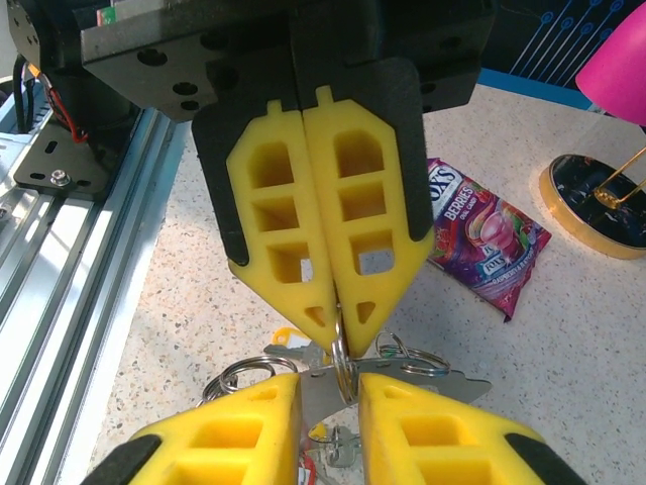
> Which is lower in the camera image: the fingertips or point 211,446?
point 211,446
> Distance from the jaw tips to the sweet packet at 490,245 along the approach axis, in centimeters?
26.7
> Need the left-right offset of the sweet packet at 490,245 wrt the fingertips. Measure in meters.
0.154 right
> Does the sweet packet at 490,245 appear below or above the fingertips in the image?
above
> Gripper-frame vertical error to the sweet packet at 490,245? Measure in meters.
0.091 down
